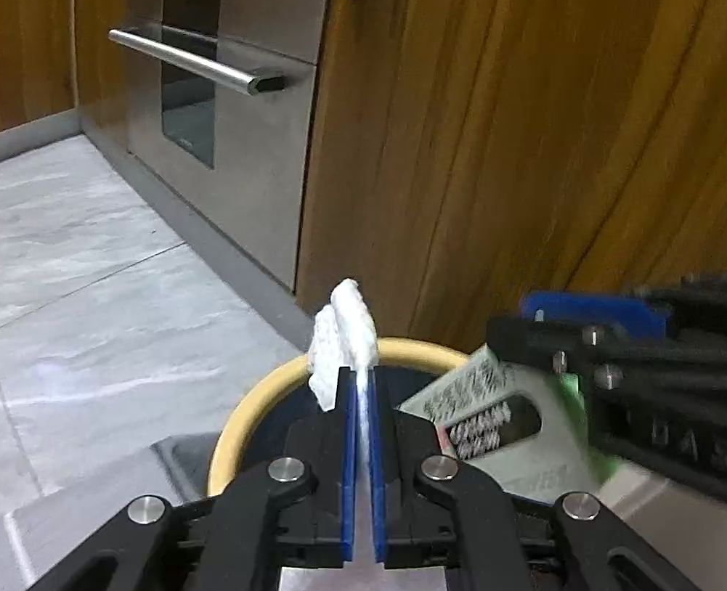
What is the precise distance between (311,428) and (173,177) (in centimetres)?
77.2

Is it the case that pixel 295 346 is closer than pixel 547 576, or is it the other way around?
pixel 547 576

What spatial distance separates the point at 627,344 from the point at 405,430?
6.2 cm

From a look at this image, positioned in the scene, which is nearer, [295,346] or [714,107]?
[714,107]

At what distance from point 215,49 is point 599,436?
611mm

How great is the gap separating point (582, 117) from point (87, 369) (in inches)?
27.19

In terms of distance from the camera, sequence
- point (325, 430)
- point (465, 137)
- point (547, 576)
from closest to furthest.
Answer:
1. point (547, 576)
2. point (325, 430)
3. point (465, 137)

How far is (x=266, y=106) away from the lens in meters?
0.489

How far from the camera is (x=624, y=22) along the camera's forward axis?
213mm

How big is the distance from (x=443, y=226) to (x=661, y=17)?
259 millimetres

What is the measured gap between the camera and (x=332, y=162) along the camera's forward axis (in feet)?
1.497

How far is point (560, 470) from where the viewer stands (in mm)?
145

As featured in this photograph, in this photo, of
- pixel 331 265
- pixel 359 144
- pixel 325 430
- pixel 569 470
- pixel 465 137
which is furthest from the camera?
pixel 331 265

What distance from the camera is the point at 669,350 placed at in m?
0.087

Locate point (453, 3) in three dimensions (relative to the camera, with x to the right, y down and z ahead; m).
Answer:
(0.071, -0.226, 0.289)

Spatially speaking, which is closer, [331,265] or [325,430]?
[325,430]

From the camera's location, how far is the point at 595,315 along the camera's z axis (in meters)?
0.145

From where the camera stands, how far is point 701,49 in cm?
18.6

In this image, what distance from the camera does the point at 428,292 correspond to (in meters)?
0.440

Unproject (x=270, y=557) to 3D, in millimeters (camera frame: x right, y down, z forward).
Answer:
(-15, 42, 62)

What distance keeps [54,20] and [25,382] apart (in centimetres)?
102.9

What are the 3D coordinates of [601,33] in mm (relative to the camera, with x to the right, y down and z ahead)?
(160, -172, 229)

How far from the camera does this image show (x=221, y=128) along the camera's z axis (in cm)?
57.3
